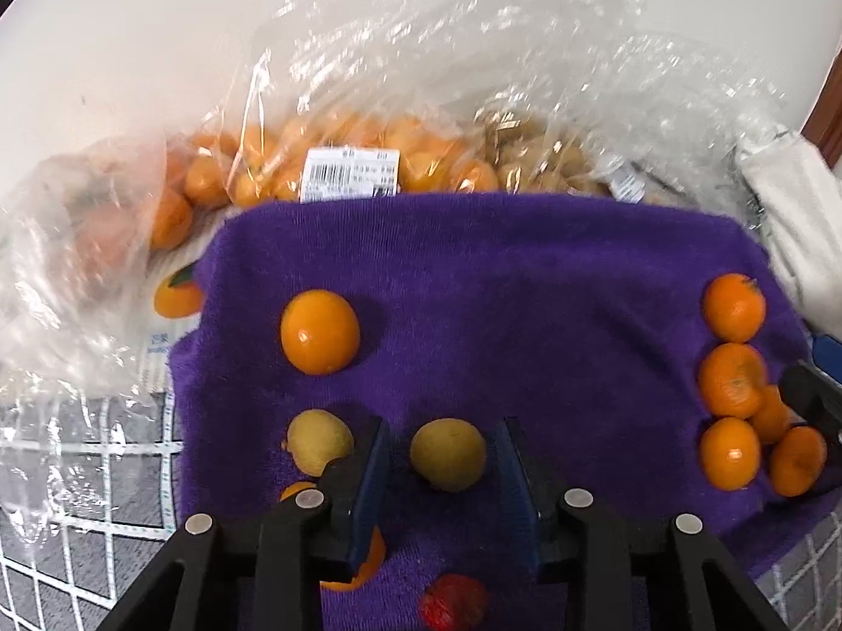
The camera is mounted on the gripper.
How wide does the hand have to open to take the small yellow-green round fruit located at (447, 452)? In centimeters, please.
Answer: It's about 2.7 centimeters across.
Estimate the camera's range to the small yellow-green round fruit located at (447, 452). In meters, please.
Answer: I'd estimate 0.125 meters.
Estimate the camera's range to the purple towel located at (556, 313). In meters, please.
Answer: Roughly 0.186 meters from the viewpoint.
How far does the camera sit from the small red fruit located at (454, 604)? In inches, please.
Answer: 4.0 inches, roughly.
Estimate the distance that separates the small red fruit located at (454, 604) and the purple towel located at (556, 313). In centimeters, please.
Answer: approx 14.1 centimeters
